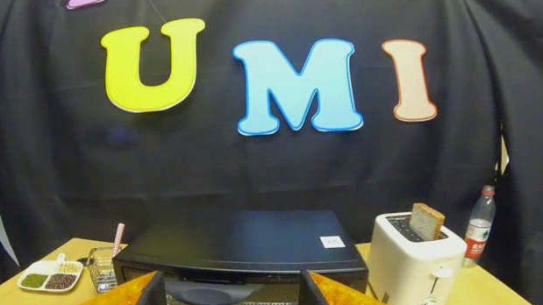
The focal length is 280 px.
<question>Which sits in front relative to the camera, pixel (218, 265) or pixel (49, 273)?</question>
<answer>Pixel (218, 265).</answer>
<question>Estimate how far from the lens pixel (239, 236) is. (in metres)</question>
<answer>Around 0.393 m.</answer>
<question>Please report the distance between the lens and pixel (460, 238). (in metres)</question>
<answer>Around 0.368 m.</answer>
<question>What's the camera depth reading for pixel (418, 300) in metres?</question>
<answer>Around 0.354 m.</answer>
<question>Quick one: depth of pixel (252, 297) in metres?</question>
<answer>Around 0.285 m.</answer>
<question>Distance of pixel (73, 275) from the lens in metres?</question>
<answer>Around 0.409 m.</answer>
